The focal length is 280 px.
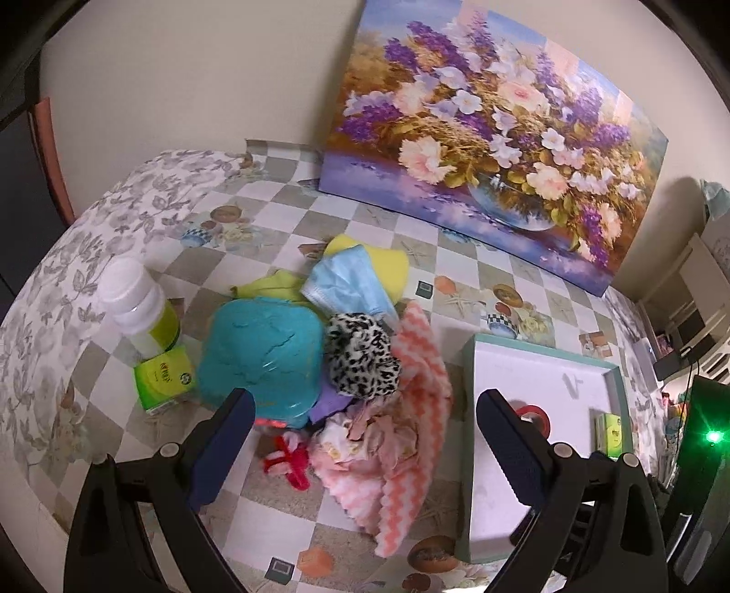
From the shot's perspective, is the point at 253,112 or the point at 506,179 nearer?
the point at 506,179

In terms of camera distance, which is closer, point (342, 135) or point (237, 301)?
point (237, 301)

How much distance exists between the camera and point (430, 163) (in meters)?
0.369

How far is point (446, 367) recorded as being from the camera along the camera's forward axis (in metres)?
0.283

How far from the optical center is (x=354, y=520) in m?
0.185

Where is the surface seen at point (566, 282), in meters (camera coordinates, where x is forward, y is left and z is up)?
(0.424, -0.381, 0.059)

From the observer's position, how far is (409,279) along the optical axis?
1.132ft

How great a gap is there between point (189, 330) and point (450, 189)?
0.401 metres

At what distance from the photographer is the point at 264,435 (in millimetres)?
214

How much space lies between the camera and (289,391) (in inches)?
6.27

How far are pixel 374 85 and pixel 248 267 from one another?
319 millimetres

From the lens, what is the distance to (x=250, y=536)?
0.525 ft

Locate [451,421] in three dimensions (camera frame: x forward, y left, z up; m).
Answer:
(0.250, -0.086, -0.105)

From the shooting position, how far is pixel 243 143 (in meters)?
0.475

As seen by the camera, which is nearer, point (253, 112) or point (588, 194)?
point (588, 194)

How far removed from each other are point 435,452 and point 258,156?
54.3cm

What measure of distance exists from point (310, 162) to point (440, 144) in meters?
0.229
